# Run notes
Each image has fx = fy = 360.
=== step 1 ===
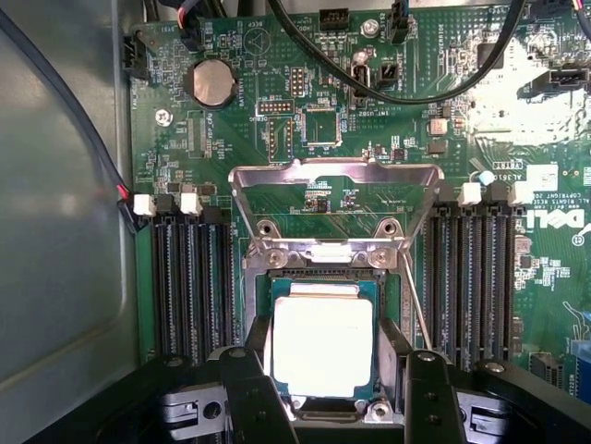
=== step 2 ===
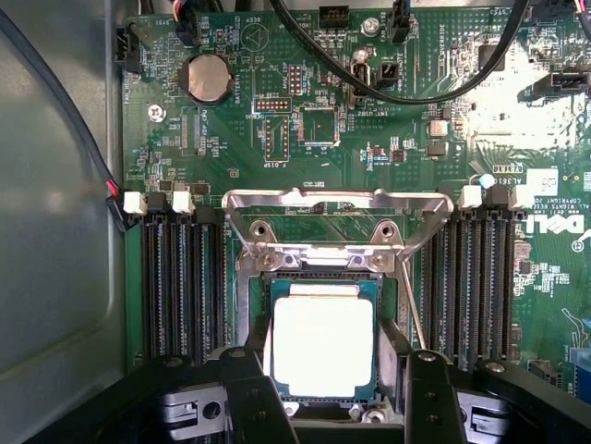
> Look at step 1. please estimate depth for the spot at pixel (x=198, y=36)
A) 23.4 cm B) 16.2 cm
B)
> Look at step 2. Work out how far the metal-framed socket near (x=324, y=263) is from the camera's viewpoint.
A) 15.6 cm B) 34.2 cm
A)
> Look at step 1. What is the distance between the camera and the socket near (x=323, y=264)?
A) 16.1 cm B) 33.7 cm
A)
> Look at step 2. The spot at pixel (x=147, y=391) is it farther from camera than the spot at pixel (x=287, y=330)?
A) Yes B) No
B)
